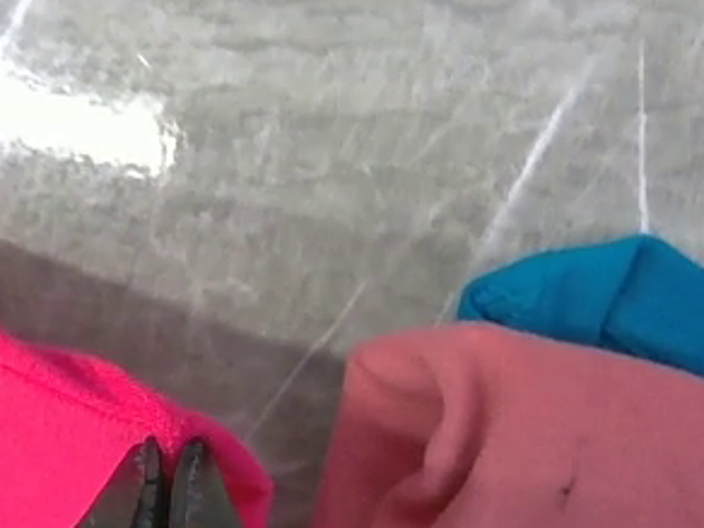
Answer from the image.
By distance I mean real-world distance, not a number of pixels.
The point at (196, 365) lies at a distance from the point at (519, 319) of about 7.1 cm.
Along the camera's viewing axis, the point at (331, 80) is 20.6 cm out.
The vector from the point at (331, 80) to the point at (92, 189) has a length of 5.8 cm.
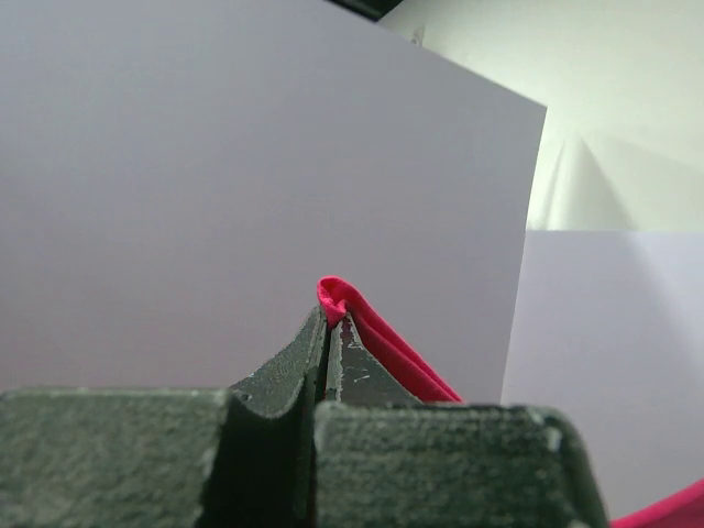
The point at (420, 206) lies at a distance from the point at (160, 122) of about 55.4 cm.
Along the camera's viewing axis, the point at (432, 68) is 96.4 cm out.
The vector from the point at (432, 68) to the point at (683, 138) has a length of 56.2 cm.
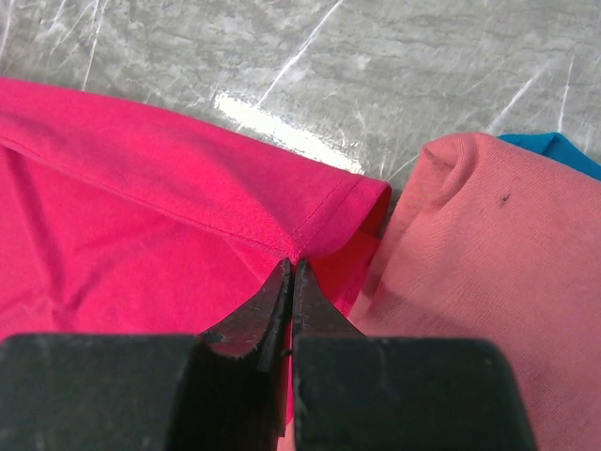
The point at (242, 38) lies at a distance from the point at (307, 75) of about 5.4 cm.
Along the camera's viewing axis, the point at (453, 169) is 14.6 cm out.
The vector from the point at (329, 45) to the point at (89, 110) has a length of 16.0 cm.
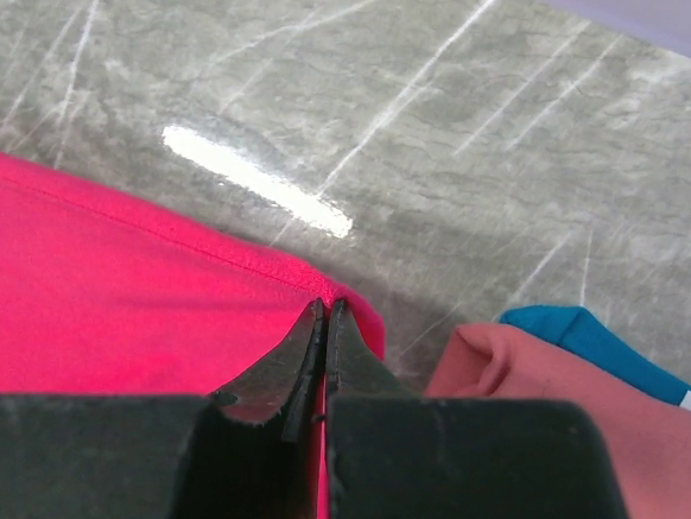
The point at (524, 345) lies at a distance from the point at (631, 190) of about 10.2 cm.
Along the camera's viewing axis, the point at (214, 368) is 26.1 cm out.
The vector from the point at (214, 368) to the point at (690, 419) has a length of 22.3 cm.
